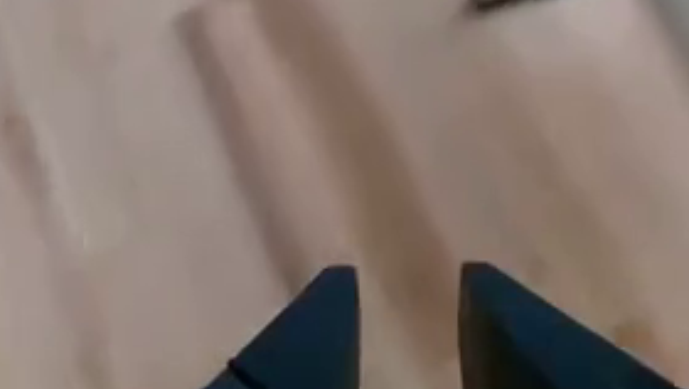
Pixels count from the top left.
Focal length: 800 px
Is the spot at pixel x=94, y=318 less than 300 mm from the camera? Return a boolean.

false

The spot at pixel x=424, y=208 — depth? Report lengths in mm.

~421 mm

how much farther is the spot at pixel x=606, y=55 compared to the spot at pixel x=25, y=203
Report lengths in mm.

~68 mm

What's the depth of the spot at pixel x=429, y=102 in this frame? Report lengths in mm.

~442 mm

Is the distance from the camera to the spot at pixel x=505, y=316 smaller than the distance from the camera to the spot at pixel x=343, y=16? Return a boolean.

true

